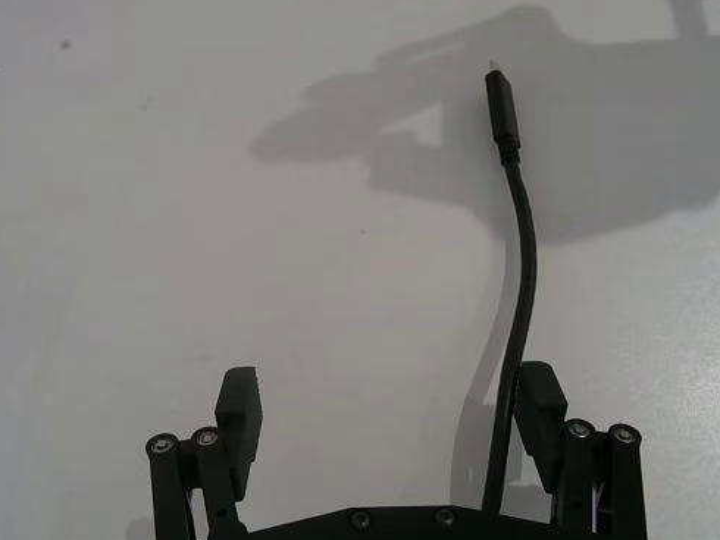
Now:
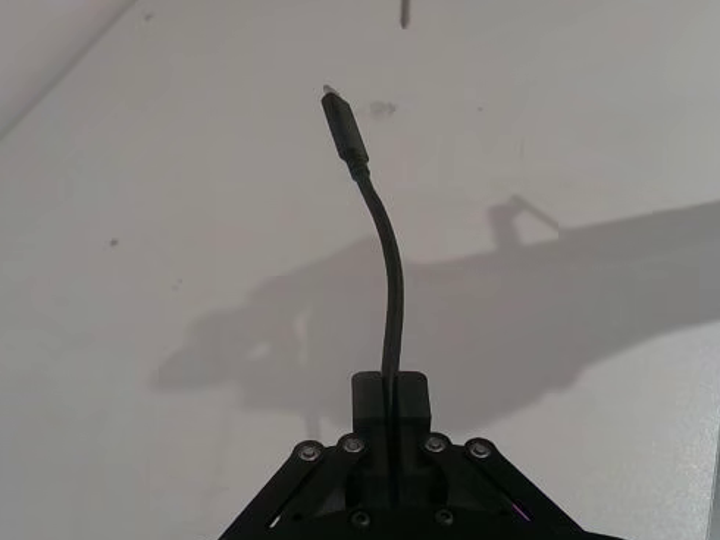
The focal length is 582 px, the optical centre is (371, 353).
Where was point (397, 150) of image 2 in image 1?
out of view
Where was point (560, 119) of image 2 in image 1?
out of view
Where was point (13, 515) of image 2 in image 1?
out of view
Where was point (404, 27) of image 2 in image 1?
out of view
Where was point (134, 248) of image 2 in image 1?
[92, 55]
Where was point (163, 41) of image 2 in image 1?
out of view
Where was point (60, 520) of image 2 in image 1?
[1, 384]
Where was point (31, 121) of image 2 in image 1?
out of view
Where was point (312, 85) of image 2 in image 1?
out of view
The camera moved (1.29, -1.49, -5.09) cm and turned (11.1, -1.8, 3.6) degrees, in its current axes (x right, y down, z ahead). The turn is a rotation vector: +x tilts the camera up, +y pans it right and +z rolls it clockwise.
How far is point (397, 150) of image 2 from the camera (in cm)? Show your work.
In image 1: out of view, so can't triangulate
Depth ≈ 34.6 cm
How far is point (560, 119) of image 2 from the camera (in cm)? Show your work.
In image 1: out of view, so can't triangulate
Depth ≈ 33.0 cm
